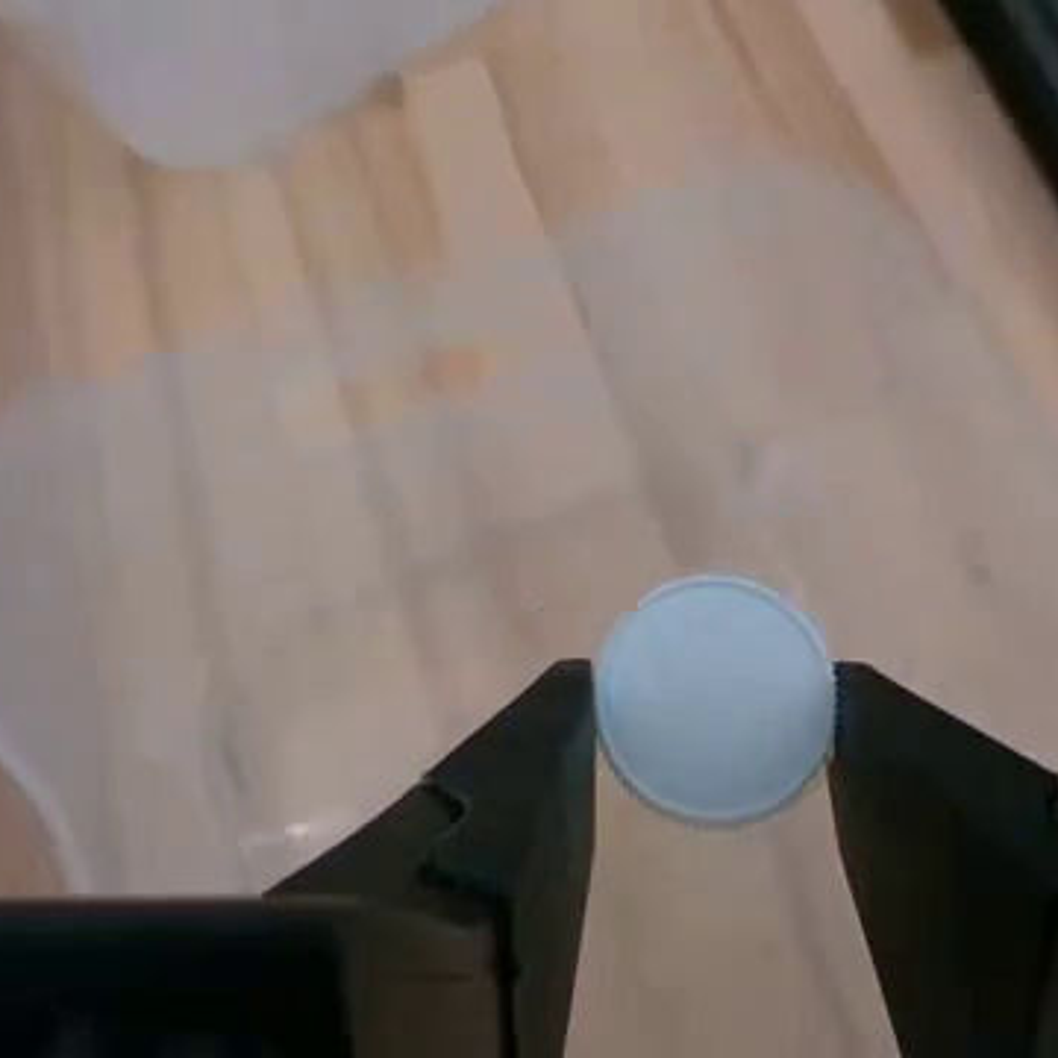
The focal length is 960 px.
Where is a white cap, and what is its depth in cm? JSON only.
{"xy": [712, 674], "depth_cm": 10.2}
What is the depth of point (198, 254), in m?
0.221
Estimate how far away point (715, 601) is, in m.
0.104
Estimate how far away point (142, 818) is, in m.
0.177
